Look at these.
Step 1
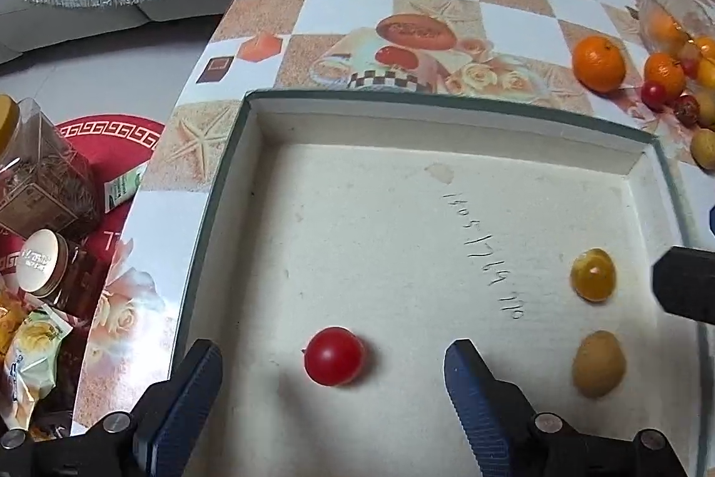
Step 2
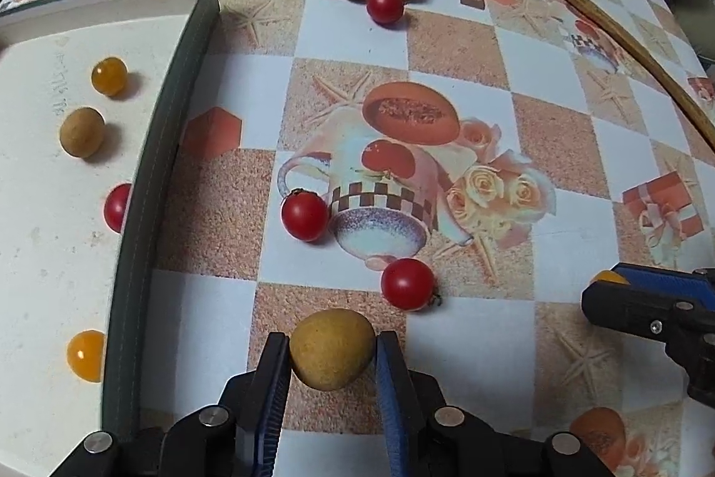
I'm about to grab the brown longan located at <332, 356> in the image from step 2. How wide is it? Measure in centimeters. Roughly 2.5 centimeters
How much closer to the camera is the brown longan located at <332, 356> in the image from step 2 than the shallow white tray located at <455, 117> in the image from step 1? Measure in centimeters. 5.5 centimeters
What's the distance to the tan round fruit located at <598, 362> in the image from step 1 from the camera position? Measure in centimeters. Roughly 11.4 centimeters
